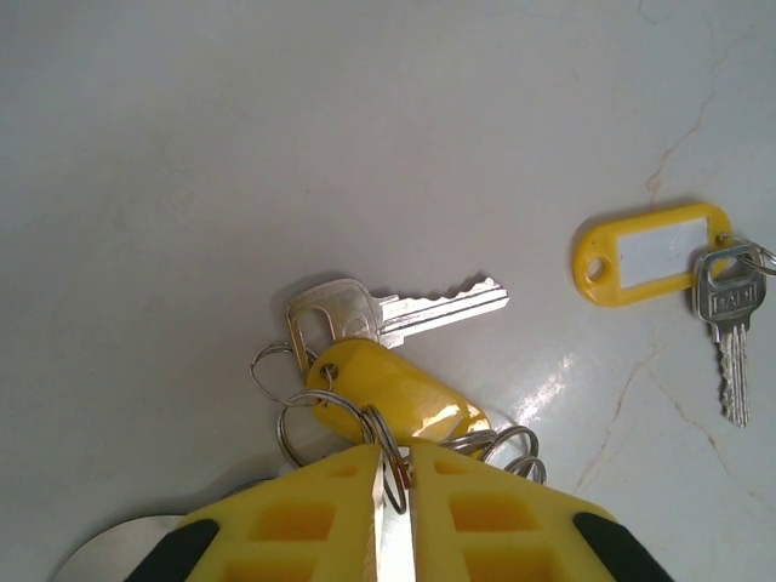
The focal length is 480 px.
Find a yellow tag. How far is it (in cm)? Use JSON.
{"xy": [602, 279], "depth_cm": 12.1}
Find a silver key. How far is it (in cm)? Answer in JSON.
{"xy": [725, 302], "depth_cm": 12.9}
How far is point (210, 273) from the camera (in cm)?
10.0
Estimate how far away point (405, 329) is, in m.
0.111
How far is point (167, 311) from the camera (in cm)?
9.9
